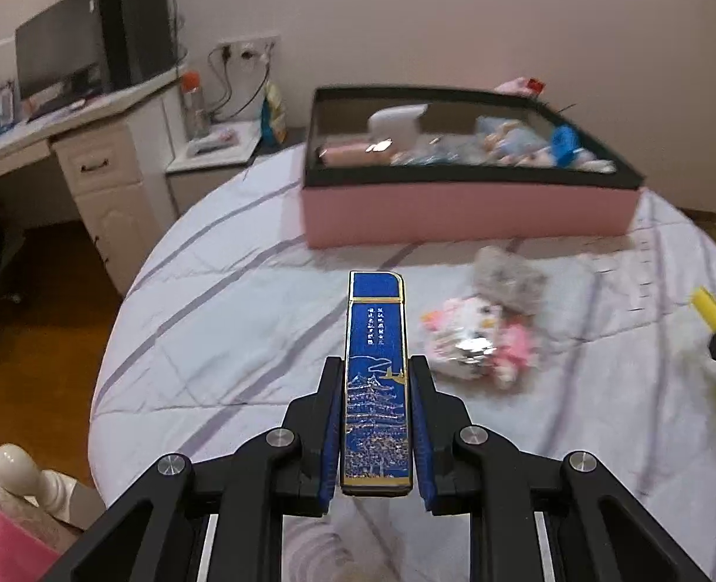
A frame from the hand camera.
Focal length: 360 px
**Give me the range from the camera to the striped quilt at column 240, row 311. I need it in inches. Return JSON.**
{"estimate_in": 7.8}

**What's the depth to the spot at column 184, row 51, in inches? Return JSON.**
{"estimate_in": 41.4}

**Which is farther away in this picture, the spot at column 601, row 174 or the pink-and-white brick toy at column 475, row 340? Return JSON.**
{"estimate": "spot at column 601, row 174"}

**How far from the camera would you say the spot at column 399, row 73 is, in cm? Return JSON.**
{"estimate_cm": 119.9}

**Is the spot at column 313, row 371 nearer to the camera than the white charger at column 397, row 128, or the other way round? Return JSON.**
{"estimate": "spot at column 313, row 371"}

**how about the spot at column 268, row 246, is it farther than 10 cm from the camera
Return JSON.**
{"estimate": true}

